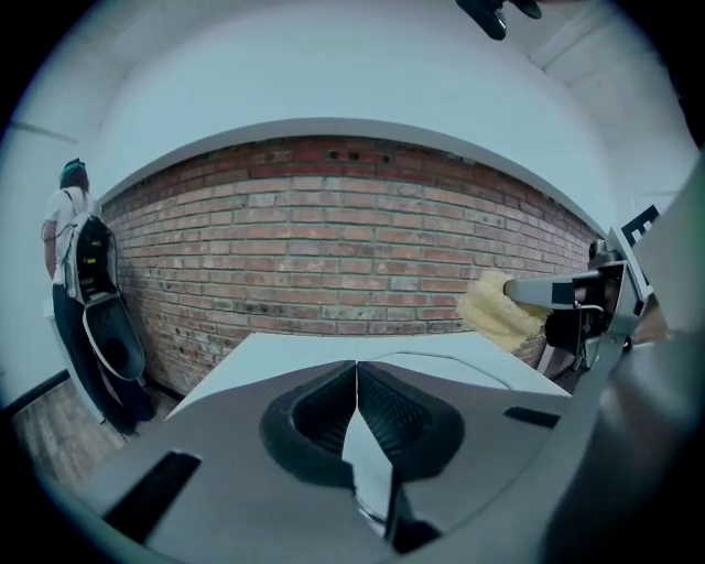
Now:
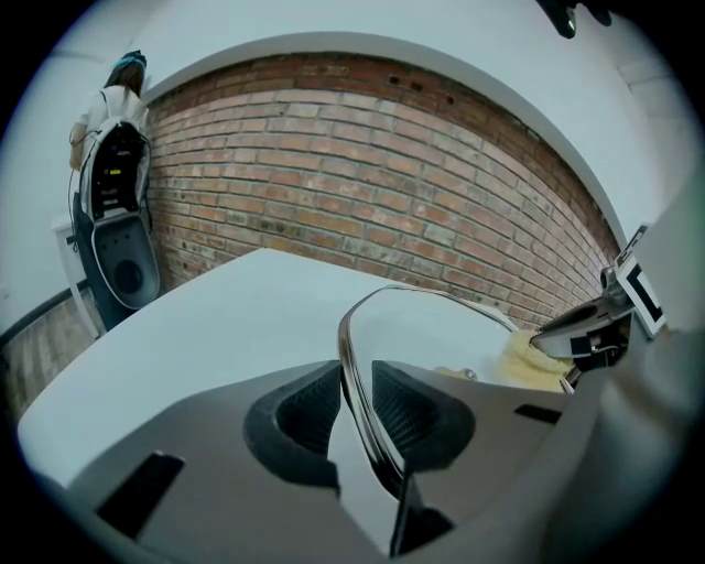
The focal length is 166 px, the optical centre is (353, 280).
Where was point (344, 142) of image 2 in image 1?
[302, 225]
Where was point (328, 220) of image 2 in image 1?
[305, 295]
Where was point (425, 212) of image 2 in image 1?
[386, 268]
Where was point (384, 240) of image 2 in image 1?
[358, 301]
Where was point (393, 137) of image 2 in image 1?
[343, 210]
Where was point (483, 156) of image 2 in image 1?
[425, 202]
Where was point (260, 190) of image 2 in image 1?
[239, 277]
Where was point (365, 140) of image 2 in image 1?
[320, 219]
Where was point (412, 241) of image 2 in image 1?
[382, 296]
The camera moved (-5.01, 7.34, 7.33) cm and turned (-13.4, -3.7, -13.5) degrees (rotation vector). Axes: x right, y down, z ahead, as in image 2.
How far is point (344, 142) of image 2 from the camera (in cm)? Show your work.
In image 1: (302, 225)
Lens distortion: too large to triangulate
Depth by eye ≈ 42.1 cm
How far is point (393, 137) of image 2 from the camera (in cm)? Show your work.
In image 1: (343, 210)
Lens distortion: too large to triangulate
Depth by eye ≈ 40.3 cm
